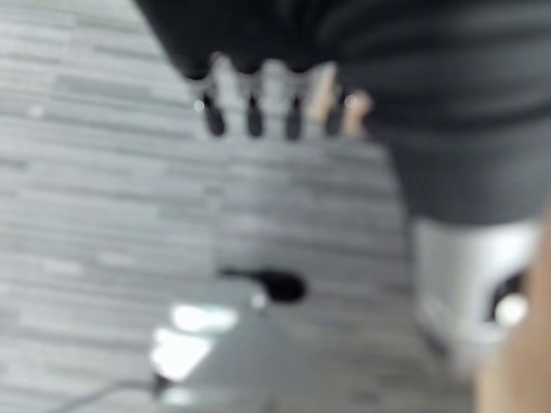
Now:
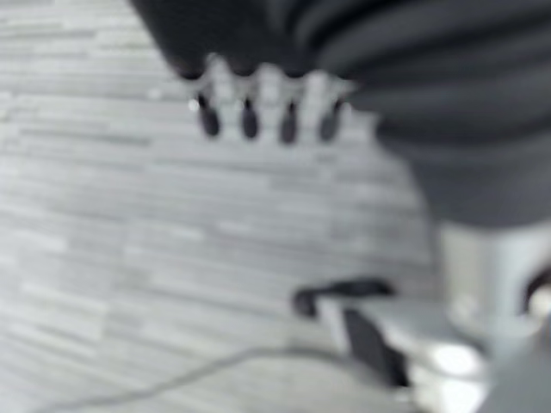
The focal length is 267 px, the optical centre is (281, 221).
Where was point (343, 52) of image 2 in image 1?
on the gripper
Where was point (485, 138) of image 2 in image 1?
on the gripper
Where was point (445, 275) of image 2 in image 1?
moved
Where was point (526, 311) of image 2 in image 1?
moved
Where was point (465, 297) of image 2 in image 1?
moved
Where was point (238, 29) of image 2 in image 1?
on the gripper
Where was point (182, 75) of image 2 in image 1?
on the gripper
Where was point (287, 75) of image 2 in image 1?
on the gripper
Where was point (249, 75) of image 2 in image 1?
on the gripper
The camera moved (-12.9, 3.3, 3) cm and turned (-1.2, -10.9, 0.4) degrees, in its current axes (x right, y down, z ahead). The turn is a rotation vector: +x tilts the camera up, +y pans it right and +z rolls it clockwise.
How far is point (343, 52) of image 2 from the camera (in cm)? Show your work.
In image 1: it moves with the camera, so can't triangulate
Depth by eye: about 6.5 cm
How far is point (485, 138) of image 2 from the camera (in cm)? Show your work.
In image 1: it moves with the camera, so can't triangulate
Depth by eye: about 8.5 cm
